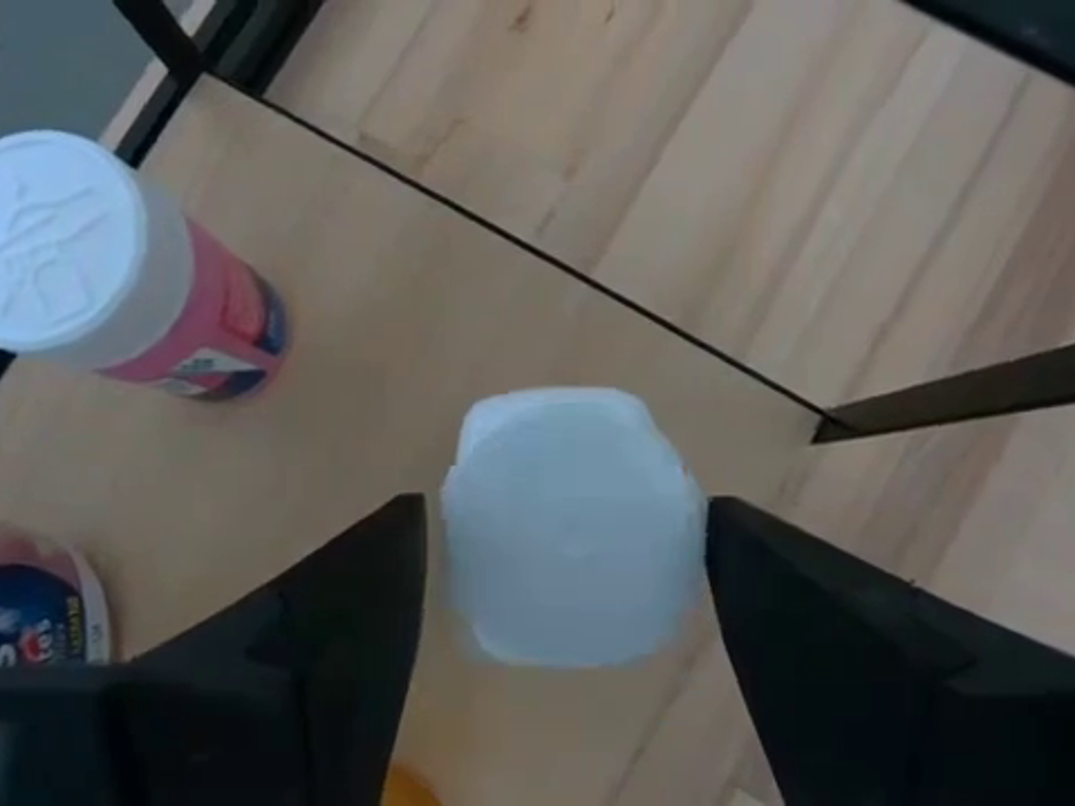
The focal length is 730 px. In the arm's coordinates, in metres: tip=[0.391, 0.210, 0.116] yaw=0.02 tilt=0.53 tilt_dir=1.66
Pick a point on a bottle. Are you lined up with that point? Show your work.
Bottle: at (83, 278)
Where the gripper would land: (580, 536)
Gap right in the picture ≈ -0.080 m
Gap up in the picture ≈ 0.042 m
Picture right, in the arm's axes = (cos(yaw), sin(yaw)) = (cos(0.02), sin(0.02)) = (1.000, 0.020)
Picture up, in the arm's axes = (-sin(yaw), cos(yaw)) = (-0.020, 1.000)
Move = gap right · picture right + gap up · picture up = -0.080 · (1.000, 0.020) + 0.042 · (-0.020, 1.000) = (-0.081, 0.040) m
New position = tip + move = (0.391, 0.210) + (-0.081, 0.040) = (0.310, 0.250) m
Distance to move = √((-0.081)² + 0.040²) = 0.090 m
Lined up (within 0.02 m)? 0.090 ≥ 0.02, so no
